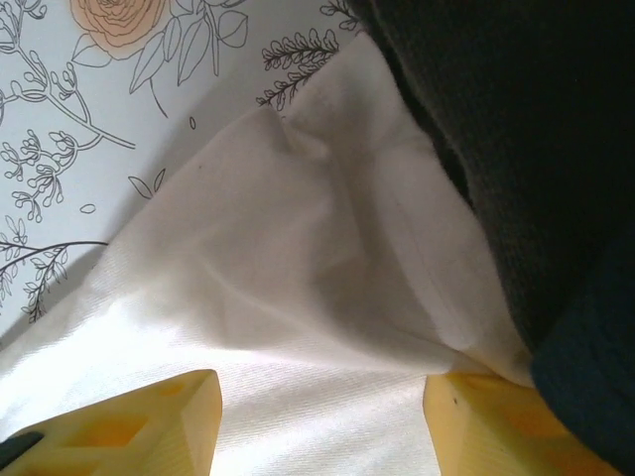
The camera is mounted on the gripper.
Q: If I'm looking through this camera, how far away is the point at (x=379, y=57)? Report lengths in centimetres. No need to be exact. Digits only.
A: 8
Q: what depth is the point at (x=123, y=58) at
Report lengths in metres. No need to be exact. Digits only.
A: 0.11
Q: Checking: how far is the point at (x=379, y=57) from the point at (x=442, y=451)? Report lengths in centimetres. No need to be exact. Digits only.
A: 9
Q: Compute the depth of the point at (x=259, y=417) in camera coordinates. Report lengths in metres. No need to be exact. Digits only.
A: 0.11
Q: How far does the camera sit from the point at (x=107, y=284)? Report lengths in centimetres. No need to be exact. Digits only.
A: 12
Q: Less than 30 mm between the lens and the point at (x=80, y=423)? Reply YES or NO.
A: NO.
